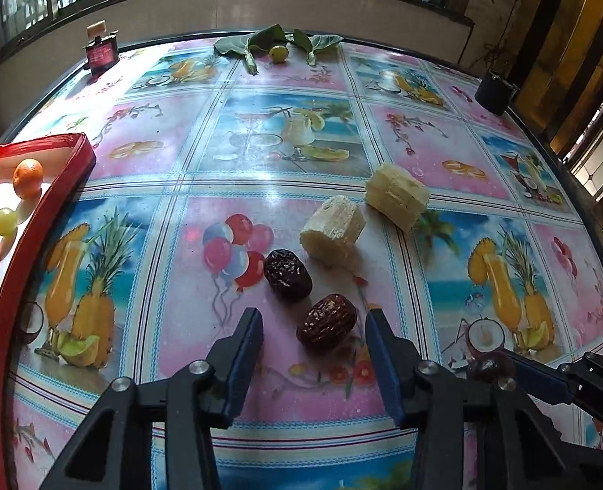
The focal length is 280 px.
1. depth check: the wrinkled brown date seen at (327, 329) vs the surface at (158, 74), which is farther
surface at (158, 74)
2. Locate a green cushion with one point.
No green cushion in view.
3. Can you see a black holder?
Yes.
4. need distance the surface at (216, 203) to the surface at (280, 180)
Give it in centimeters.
4.6
